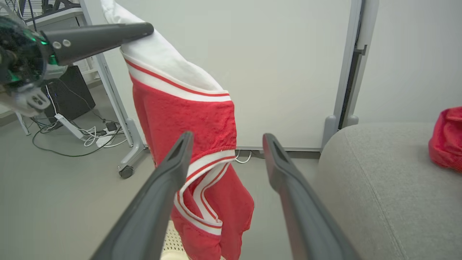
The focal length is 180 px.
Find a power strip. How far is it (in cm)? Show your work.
Location: (58, 116)
Opposite edges: (56, 114), (84, 139)
Apparent size = sqrt((84 - 56)**2 + (139 - 114)**2) = 38 px
Physical size ~ 22.9 cm
Depth = focal length * physical size / apparent size = 180 * 22.9 / 38 = 108.5 cm
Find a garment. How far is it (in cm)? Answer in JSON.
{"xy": [183, 103], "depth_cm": 17.1}
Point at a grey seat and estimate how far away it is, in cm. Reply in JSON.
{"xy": [390, 196], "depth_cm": 25.5}
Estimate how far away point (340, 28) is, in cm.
54.6
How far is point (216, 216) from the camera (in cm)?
21.9
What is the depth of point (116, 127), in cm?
130.9
